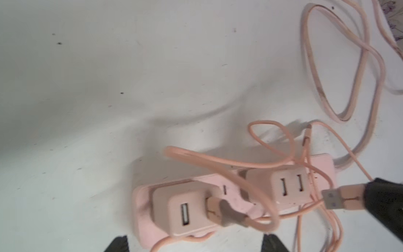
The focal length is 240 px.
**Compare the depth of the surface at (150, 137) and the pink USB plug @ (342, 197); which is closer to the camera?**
the pink USB plug @ (342, 197)

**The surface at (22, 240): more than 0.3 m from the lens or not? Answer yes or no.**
no

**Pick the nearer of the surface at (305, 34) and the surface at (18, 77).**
the surface at (18, 77)

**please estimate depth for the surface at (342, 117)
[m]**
~0.360 m

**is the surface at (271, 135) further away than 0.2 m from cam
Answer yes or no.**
yes

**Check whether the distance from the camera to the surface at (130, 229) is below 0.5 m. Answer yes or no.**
yes

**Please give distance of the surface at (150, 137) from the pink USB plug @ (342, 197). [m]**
~0.158 m

